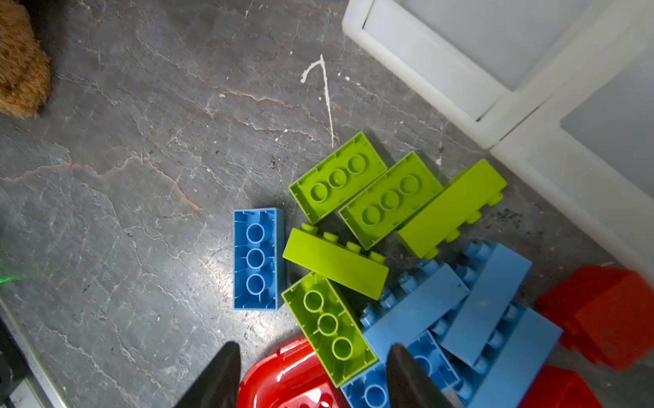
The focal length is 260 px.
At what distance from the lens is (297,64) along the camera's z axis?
0.209 metres

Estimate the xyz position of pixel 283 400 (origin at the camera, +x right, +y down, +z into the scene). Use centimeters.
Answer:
(-2.9, 12.2, 17.3)

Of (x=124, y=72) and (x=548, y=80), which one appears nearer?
(x=548, y=80)

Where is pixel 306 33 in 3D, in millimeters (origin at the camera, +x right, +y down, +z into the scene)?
(-17, -128, 210)

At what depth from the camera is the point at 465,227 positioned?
7.27 inches

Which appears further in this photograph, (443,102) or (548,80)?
(443,102)

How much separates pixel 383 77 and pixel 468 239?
12.6 centimetres

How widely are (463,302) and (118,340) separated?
25.9 cm

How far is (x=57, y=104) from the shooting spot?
0.235 meters

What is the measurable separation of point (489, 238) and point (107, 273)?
0.298m

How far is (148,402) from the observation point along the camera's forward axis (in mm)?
200

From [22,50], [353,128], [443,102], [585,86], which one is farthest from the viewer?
[22,50]

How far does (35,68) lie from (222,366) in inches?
12.62

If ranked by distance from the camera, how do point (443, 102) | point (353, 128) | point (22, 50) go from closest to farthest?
point (443, 102), point (353, 128), point (22, 50)

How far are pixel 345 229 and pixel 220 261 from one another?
10.1cm

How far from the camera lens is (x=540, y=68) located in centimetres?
13.0

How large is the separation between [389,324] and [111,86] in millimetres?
293

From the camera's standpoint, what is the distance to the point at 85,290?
0.215 m

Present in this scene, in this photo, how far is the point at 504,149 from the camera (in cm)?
15.4

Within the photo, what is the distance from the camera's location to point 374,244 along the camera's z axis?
0.176m

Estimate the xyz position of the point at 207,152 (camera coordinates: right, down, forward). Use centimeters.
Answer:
(-9.9, -4.0, 21.3)

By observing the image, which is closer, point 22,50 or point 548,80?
point 548,80

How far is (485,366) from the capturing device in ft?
0.498
